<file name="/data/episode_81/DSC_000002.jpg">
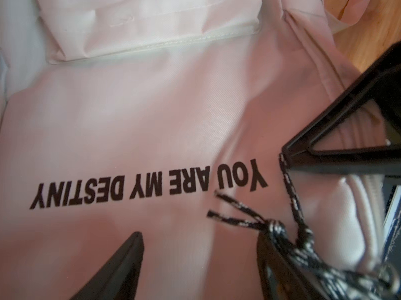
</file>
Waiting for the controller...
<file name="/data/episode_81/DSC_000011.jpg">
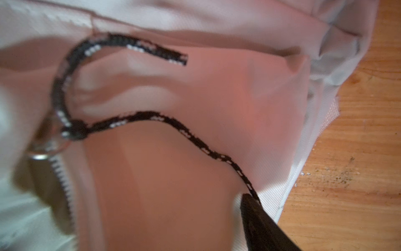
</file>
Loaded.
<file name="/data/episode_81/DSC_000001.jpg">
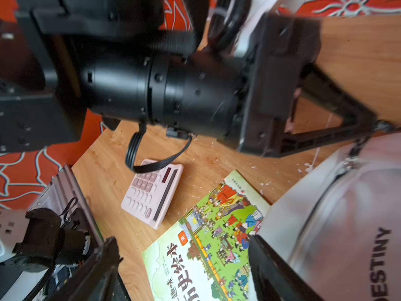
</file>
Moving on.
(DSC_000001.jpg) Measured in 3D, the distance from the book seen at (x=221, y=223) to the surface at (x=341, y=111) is 22.3 cm.
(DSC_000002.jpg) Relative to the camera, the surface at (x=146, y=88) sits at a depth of 14.3 cm.
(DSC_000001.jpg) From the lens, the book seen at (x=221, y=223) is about 29.4 cm away.
